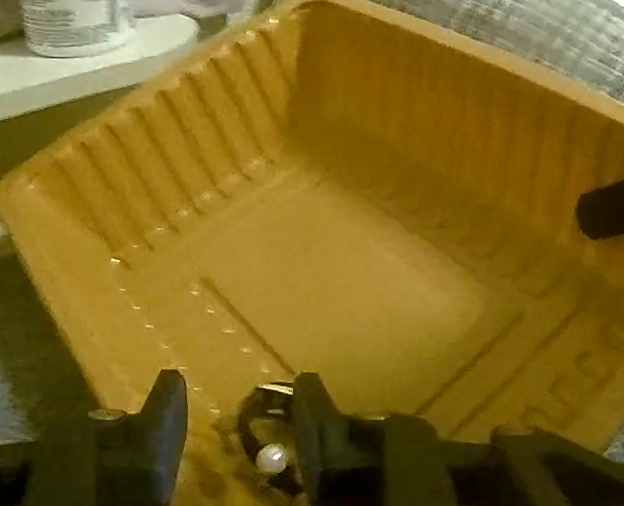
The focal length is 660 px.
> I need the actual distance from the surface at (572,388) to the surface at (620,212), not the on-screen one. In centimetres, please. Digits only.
6.5
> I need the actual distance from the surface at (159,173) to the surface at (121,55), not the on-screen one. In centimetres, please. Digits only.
6.4
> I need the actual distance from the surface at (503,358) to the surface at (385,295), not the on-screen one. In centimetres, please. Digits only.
5.8
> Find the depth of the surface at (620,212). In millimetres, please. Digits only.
218
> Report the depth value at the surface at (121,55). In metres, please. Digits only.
0.312
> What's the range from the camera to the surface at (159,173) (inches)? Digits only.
12.6
